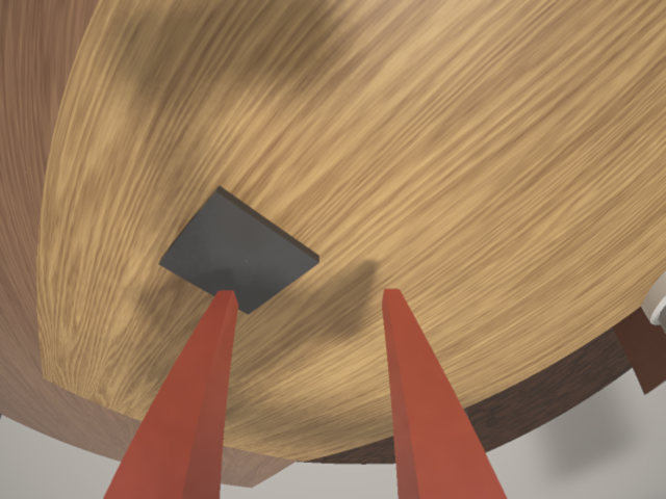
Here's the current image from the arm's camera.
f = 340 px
Which side of the fingers is the tile on, and how far over?
1: left: 3 cm
2: right: 3 cm
=> 1: left: 3 cm
How far is the fingertip position from point column 298, row 34?
1: 19 cm
2: 11 cm
3: 3 cm
4: 6 cm
=> 2: 11 cm
How far forward until the jaws are level with the tile, in cm? No need to be exact.
=> 2 cm.
